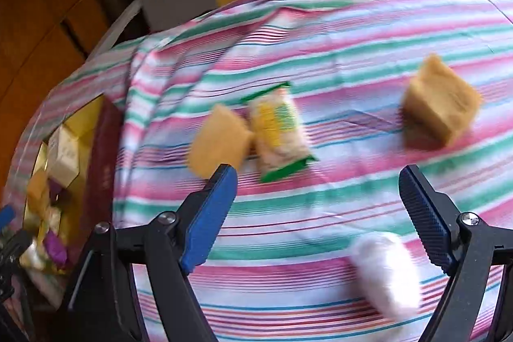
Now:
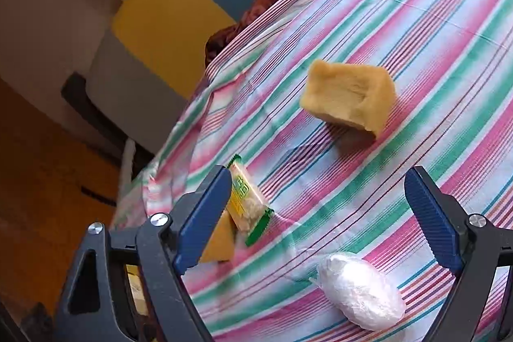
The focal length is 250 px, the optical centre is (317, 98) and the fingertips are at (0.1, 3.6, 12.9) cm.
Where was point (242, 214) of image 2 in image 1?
[275, 146]
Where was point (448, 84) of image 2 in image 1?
[509, 141]
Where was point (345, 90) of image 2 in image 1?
[447, 93]
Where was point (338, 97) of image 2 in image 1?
[440, 95]
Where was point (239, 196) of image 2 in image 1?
[278, 126]
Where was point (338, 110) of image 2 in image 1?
[438, 107]
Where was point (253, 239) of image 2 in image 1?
[273, 177]
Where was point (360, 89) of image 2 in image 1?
[460, 101]
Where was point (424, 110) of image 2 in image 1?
[488, 148]
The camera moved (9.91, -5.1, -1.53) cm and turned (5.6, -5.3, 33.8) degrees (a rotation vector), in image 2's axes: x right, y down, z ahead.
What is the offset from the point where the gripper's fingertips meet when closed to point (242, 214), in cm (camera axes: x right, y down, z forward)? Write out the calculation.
In image 1: (275, 146)
Lens distortion: too large to triangulate
Estimated depth ≈ 23.8 cm
Right of the camera ≈ -8.0 cm
Down from the camera ≈ 12.3 cm
Offset = (right, down, depth) - fingertips = (-8.0, 12.3, 23.8) - (0.1, 3.6, 12.9) = (-8.1, 8.7, 10.9) cm
Would the fingertips close on that exact spot? no
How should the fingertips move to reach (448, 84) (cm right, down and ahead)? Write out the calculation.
In image 1: (509, 141)
Lens distortion: too large to triangulate
Estimated depth ≈ 20.1 cm
Right of the camera ≈ 11.7 cm
Down from the camera ≈ -1.2 cm
Offset = (right, down, depth) - fingertips = (11.7, -1.2, 20.1) - (0.1, 3.6, 12.9) = (11.6, -4.8, 7.2) cm
Would the fingertips close on that exact spot? no
